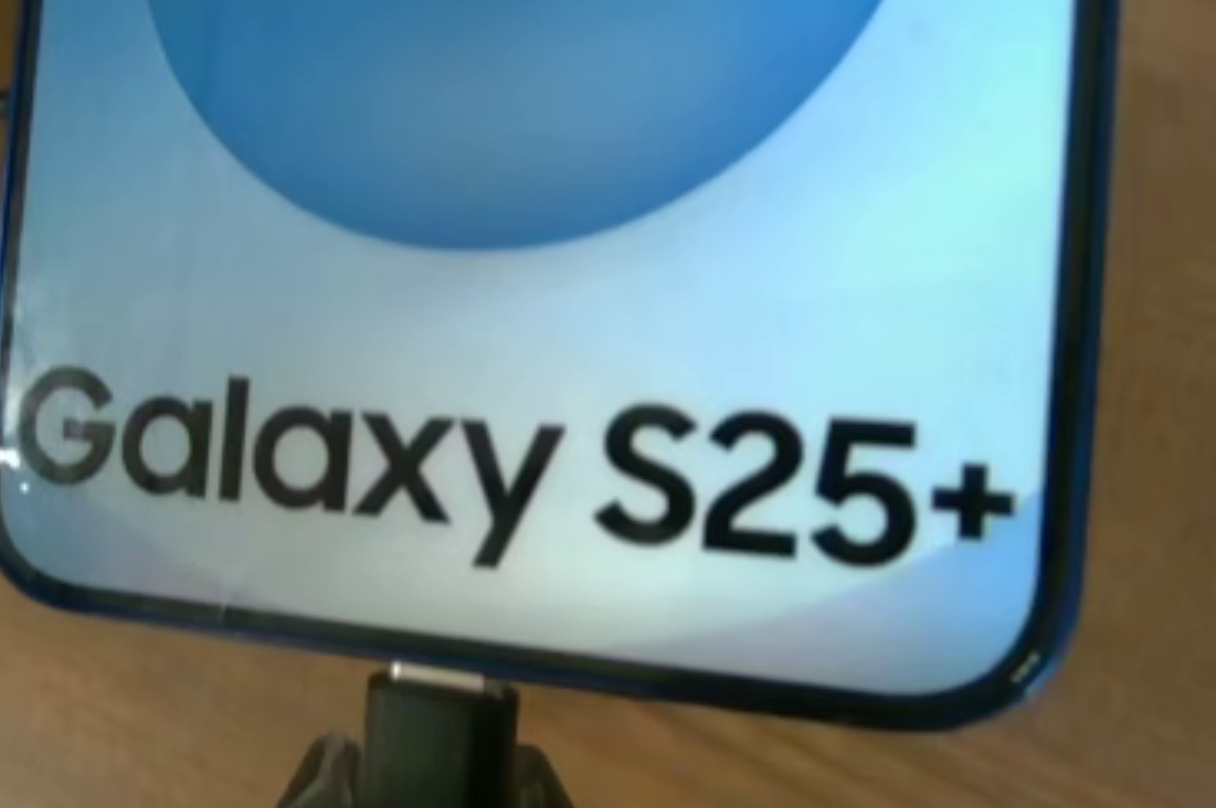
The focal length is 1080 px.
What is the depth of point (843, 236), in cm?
6.8
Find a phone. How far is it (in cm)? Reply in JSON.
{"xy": [545, 299], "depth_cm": 7.3}
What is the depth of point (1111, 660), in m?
0.31
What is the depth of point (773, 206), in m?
0.07
